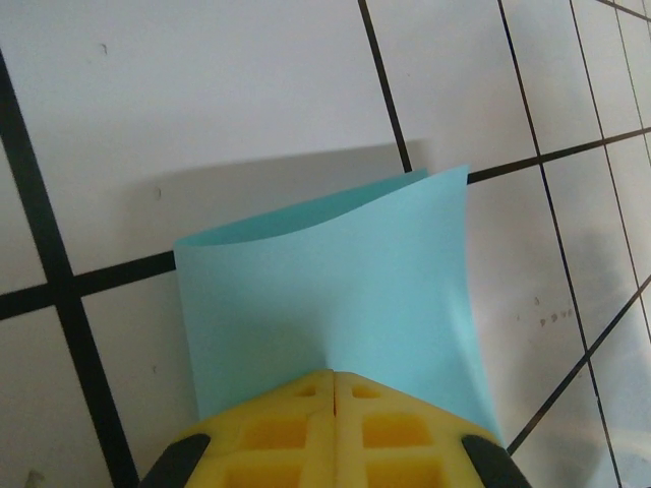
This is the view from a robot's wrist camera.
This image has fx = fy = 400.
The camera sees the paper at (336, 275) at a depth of 3.8 in.
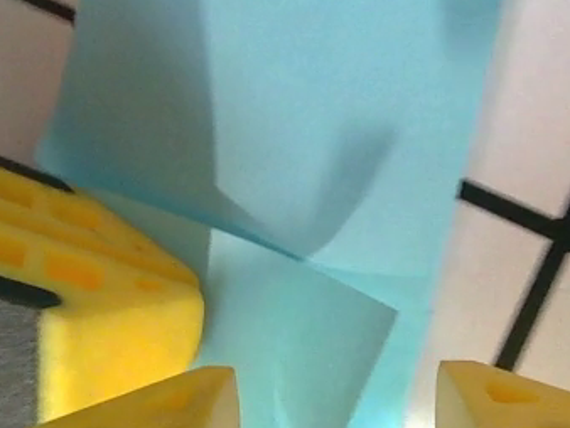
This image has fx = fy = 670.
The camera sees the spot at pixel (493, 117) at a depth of 4.6 in.
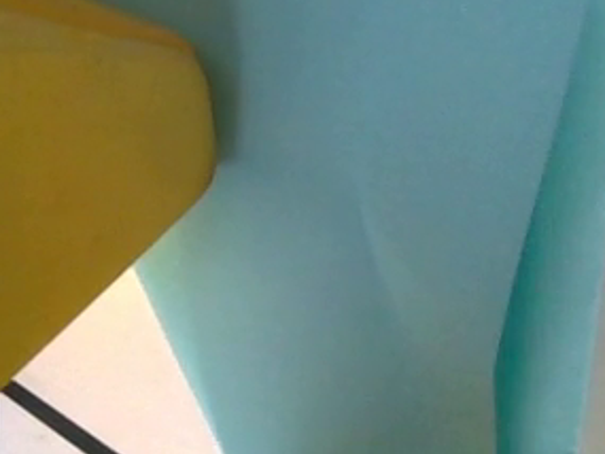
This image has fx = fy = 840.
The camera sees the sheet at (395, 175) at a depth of 3.3 in.
